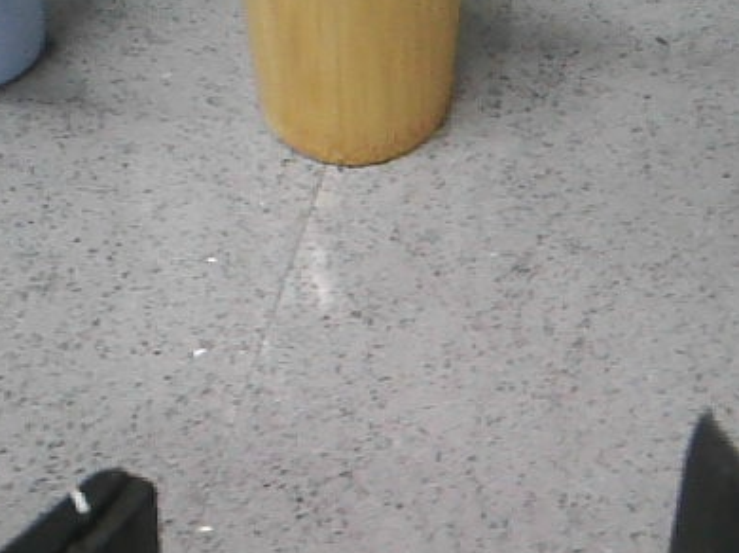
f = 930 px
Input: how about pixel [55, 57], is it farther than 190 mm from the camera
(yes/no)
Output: yes
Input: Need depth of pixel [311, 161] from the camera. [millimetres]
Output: The depth is 373 mm.
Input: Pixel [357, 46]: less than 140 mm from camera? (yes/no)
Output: no
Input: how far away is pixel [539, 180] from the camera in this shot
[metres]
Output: The camera is 0.366 m from pixel [539, 180].
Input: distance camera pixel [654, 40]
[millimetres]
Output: I'd say 405 mm.
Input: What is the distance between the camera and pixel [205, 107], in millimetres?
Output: About 390 mm from the camera.
